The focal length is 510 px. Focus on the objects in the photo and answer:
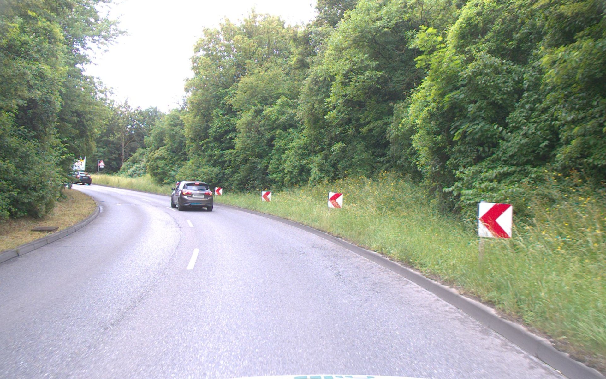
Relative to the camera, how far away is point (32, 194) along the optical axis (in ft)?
52.3

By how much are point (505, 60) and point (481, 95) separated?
1.04 meters

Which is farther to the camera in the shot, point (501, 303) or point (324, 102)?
point (324, 102)

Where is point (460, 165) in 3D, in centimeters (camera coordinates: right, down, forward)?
(407, -53, 1355)

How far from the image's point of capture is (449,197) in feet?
46.8

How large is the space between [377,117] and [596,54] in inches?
537

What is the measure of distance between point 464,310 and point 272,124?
27.5 m

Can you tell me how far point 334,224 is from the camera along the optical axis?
15453mm

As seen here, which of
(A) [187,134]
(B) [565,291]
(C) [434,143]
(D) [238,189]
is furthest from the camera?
(A) [187,134]

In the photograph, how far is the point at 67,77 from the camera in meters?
18.5

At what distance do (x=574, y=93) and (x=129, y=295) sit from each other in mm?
9244

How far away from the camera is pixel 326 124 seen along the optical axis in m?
27.9

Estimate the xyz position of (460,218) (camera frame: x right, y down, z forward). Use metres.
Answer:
(4.09, 0.83, 13.64)

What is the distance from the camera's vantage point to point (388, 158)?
20.9 metres

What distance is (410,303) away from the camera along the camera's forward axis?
678cm

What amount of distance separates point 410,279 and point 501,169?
4.39 meters

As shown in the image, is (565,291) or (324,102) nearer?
(565,291)

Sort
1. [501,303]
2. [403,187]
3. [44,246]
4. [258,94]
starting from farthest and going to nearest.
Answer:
[258,94], [403,187], [44,246], [501,303]

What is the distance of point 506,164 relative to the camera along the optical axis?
12037mm

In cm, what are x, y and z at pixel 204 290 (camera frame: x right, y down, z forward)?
(-154, 147, 754)

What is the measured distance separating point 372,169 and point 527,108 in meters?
11.8

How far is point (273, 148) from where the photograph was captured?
1354 inches

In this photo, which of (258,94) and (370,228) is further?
(258,94)
